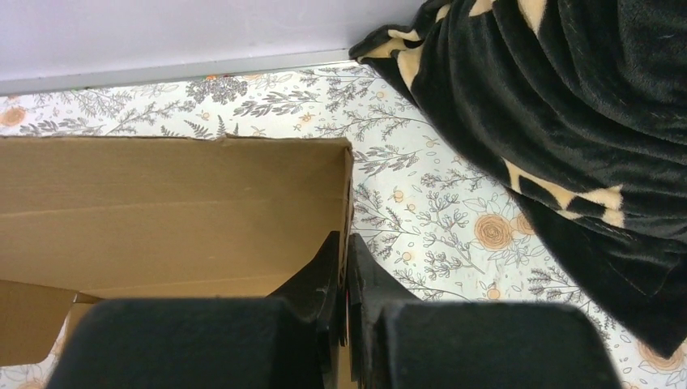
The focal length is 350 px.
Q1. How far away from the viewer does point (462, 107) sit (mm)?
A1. 383

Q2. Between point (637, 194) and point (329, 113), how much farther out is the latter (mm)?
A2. 130

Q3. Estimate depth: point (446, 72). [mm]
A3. 403

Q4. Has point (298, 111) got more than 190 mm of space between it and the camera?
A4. Yep

